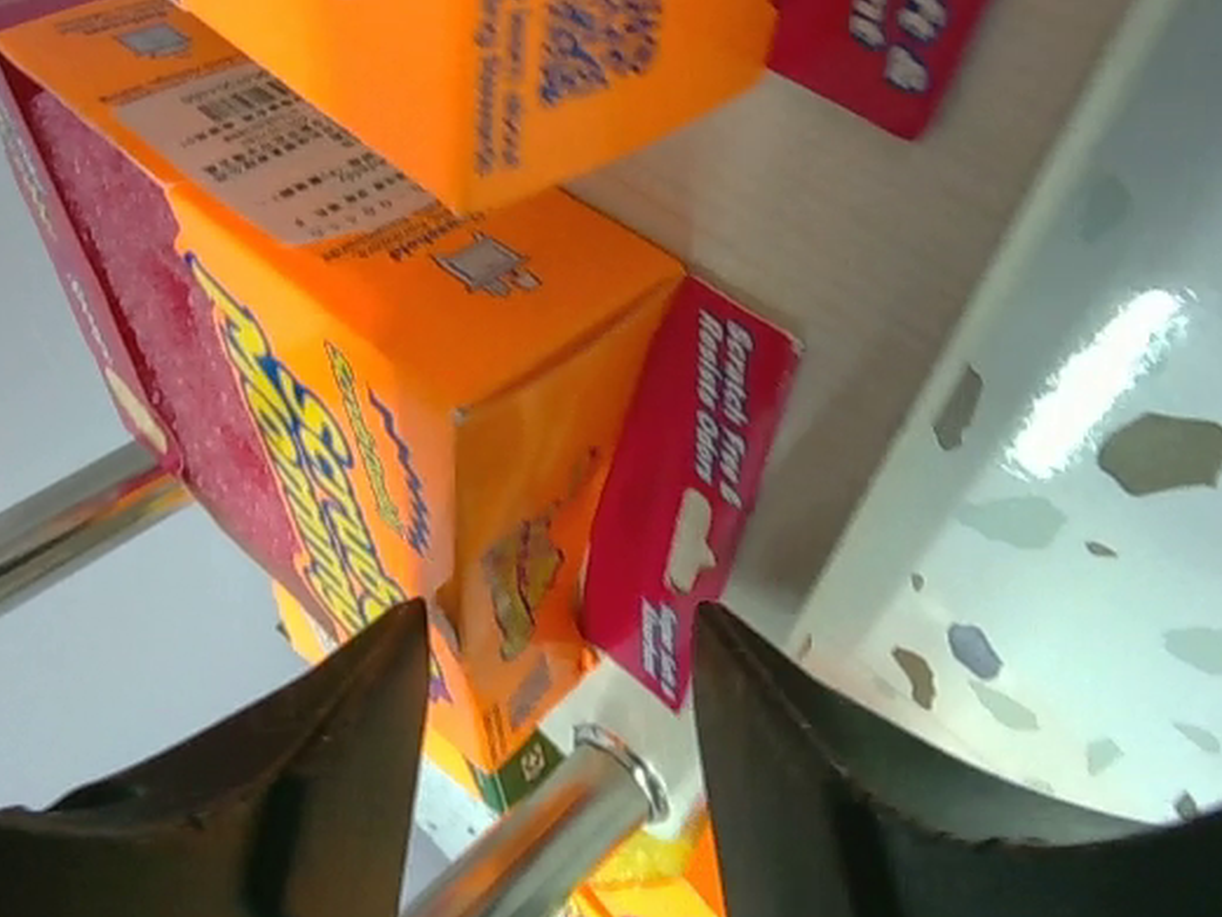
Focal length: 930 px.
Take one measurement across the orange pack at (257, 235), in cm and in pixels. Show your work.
Actual size ≈ 12.1 cm
Edge pixels: (14, 25), (589, 522)
Size in the image = sqrt((589 - 14)^2 + (522 - 25)^2) = 760 px
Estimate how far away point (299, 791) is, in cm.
8.2
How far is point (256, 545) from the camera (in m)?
0.203
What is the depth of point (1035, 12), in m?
0.078
